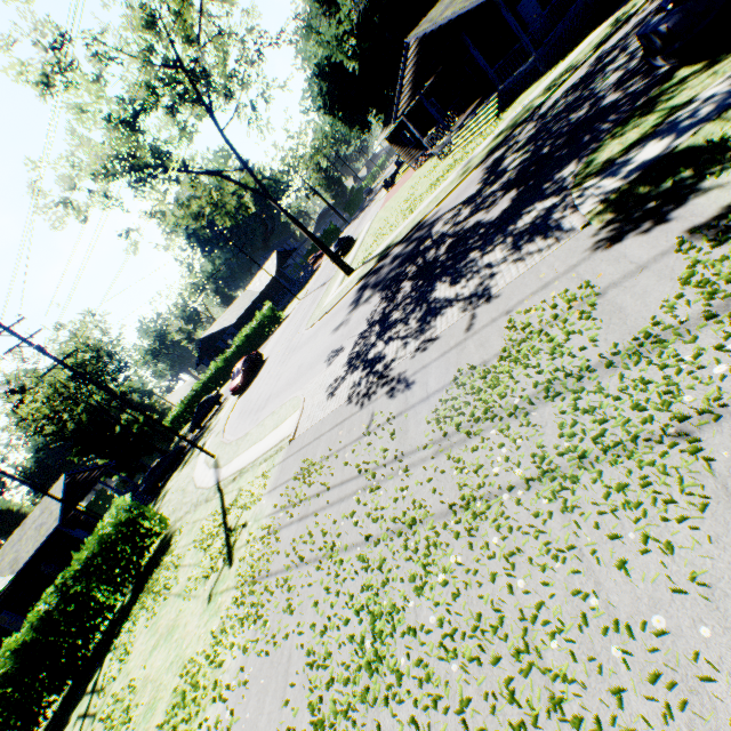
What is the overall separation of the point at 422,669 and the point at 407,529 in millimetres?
1730

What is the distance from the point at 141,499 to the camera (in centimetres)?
3294

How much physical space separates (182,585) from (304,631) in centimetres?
800

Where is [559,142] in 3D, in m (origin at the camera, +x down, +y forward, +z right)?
(-6.69, 10.95, 5.80)

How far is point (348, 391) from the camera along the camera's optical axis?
1111cm

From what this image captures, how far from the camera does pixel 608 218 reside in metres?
6.56

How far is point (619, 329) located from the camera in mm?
4785

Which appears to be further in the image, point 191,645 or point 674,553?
point 191,645

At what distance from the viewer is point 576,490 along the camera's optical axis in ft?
12.7

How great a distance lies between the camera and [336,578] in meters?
5.96

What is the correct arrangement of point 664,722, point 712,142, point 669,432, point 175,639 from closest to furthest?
point 664,722, point 669,432, point 712,142, point 175,639

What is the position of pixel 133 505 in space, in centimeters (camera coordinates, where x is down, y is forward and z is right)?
(663, 1733, -1102)

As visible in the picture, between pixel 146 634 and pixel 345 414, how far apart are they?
9.19m

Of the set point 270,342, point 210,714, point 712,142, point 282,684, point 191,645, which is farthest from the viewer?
point 270,342

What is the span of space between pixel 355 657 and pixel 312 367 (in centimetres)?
1303

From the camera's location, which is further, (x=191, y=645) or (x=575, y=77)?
(x=575, y=77)

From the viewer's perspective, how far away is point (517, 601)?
357 centimetres

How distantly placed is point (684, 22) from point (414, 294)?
8087 mm

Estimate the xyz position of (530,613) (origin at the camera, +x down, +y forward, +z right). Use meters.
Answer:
(2.35, 3.45, 1.56)

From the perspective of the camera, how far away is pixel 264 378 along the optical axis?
2636 cm

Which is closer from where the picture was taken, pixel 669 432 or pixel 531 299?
pixel 669 432

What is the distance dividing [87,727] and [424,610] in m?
12.3

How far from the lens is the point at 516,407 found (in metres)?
5.27
